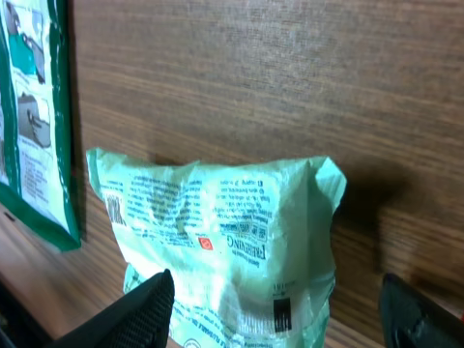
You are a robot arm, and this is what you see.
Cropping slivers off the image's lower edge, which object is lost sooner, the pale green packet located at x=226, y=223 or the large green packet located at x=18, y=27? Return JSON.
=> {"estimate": "the pale green packet"}
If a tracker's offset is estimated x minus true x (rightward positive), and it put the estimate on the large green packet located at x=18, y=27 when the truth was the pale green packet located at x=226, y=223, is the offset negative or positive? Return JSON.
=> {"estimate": "negative"}
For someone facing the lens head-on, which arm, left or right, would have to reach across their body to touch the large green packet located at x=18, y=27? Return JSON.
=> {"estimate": "left"}
